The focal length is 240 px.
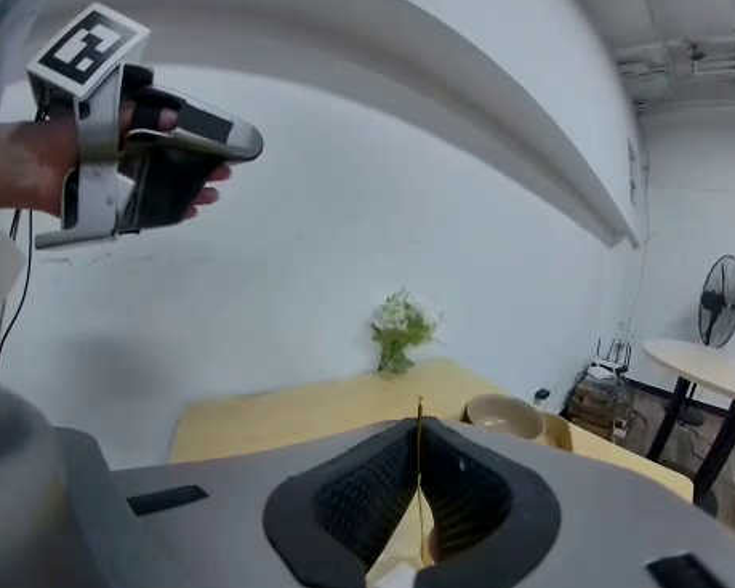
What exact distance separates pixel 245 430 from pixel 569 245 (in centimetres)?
141.1

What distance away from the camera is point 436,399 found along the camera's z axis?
45.0 cm

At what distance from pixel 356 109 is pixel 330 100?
0.056 metres

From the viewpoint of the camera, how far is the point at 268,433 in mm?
345

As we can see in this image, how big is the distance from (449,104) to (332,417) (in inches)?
30.51

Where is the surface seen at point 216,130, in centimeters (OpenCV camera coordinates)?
(-11.8, -12.1, 15.5)

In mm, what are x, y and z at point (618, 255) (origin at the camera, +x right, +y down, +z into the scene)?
(2153, -366, 1410)

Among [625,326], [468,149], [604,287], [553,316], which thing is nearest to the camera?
[468,149]

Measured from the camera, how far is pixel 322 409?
41.8 cm

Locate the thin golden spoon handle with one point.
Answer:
[420, 420]

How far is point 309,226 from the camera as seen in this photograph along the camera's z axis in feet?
1.482

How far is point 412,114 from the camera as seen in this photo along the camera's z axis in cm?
49.1

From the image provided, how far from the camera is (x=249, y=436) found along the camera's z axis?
1.094 feet

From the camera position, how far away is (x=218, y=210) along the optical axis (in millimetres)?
381

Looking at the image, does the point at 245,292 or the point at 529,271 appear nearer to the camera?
the point at 245,292

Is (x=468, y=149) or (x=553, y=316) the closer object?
(x=468, y=149)

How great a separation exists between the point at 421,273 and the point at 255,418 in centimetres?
46.4

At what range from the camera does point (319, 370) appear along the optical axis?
507 millimetres
